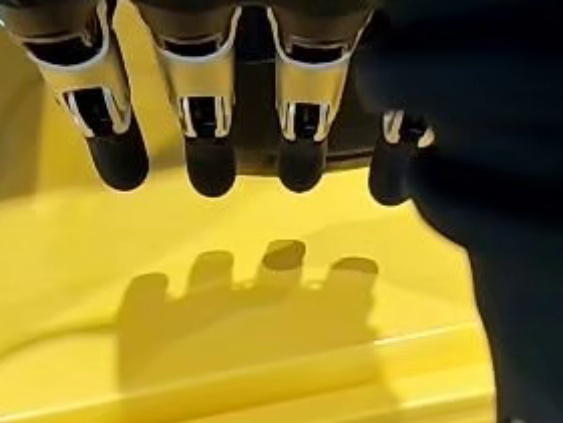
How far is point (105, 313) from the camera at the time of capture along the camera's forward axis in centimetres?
19.0

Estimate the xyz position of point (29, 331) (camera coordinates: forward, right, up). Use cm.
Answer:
(18.7, -7.8, -3.6)

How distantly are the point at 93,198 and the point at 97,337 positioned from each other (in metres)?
0.066

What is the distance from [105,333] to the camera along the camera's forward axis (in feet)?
0.603

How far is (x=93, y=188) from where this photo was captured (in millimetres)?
236

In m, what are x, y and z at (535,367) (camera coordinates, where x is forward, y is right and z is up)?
(0.062, 0.025, -0.015)

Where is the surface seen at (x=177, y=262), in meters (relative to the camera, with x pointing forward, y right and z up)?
(0.204, -0.034, -0.017)

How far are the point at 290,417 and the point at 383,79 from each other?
116 millimetres

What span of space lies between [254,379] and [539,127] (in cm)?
12.7

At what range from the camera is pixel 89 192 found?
23.4cm

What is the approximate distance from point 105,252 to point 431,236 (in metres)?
0.106

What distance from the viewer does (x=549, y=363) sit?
0.061m

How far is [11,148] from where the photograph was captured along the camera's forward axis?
25.9 centimetres

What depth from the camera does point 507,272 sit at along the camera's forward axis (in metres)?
0.061

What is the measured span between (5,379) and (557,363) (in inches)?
6.24

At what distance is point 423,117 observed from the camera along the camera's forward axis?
0.066m

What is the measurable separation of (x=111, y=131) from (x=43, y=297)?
75mm

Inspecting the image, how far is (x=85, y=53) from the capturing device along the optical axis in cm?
12.5
